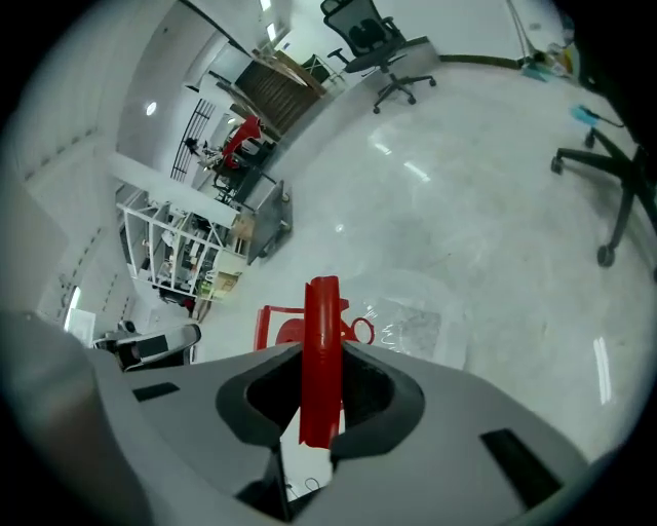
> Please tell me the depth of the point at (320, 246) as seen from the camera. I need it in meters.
~1.027m
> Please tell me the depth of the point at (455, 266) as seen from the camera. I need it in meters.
~0.448m
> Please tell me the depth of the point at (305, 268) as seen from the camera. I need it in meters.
~1.065m
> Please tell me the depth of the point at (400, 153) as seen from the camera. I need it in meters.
~0.768m
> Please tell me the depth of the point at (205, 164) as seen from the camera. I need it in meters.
~2.292m
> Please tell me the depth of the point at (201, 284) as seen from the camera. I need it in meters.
~2.856m
